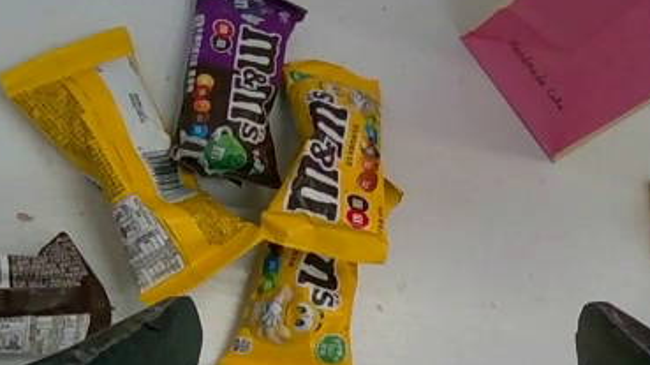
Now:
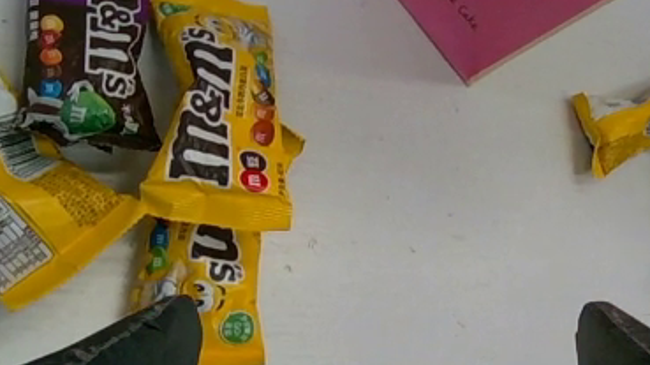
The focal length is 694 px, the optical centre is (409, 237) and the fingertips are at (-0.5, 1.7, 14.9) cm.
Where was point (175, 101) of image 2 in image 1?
[297, 149]
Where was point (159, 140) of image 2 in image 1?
[280, 180]
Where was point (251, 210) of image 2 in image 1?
[352, 243]
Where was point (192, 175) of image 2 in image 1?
[306, 209]
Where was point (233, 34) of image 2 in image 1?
[349, 99]
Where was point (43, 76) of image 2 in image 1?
[193, 121]
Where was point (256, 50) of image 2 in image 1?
[367, 113]
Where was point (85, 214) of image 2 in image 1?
[215, 234]
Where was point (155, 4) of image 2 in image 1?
[287, 72]
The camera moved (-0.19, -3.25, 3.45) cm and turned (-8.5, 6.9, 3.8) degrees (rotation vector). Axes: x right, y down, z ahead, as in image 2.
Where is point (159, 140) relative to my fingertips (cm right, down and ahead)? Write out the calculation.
Match in image 1: (280, 180)
Lens distortion: small
Corrected for the turn = (280, 180) rotated by (8.5, -6.9, -3.8) degrees = (180, 83)
Shift in y = 83 - 140 = -57 px
Pixels from centre = 83 - 237 = -154 px
Depth = (focal length · move down - pixels from centre · move ahead) / shift = (694 · (-3.25) - (-154) · 3.45) / (-57) = (-2255.5 - (-531.3)) / (-57) = -1724.2 / (-57) = 30.2 cm
Right of the camera = (x - centre x) · depth / focal length = (159 - 409) · 30.2 / 694 = -10.9 cm
Down from the camera = (y - centre y) · depth / focal length = (140 - 237) · 30.2 / 694 = -4.2 cm
From the fingertips = (right, down, depth) - fingertips = (-10.9, -4.2, 30.2) - (-0.5, 1.7, 14.9) = (-10.4, -5.9, 15.3) cm
Between the fingers? no
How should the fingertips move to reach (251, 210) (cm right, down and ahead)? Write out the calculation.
Match in image 1: (352, 243)
Lens distortion: small
Corrected for the turn = (352, 243) rotated by (8.5, -6.9, -3.8) degrees = (263, 145)
Shift in y = 145 - 210 = -65 px
Pixels from centre = 145 - 237 = -92 px
Depth = (focal length · move down - pixels from centre · move ahead) / shift = (694 · (-3.25) - (-92) · 3.45) / (-65) = (-2255.5 - (-317.4)) / (-65) = -1938.1 / (-65) = 29.8 cm
Right of the camera = (x - centre x) · depth / focal length = (251 - 409) · 29.8 / 694 = -6.8 cm
Down from the camera = (y - centre y) · depth / focal length = (210 - 237) · 29.8 / 694 = -1.2 cm
From the fingertips = (right, down, depth) - fingertips = (-6.8, -1.2, 29.8) - (-0.5, 1.7, 14.9) = (-6.3, -2.9, 14.9) cm
Between the fingers? no
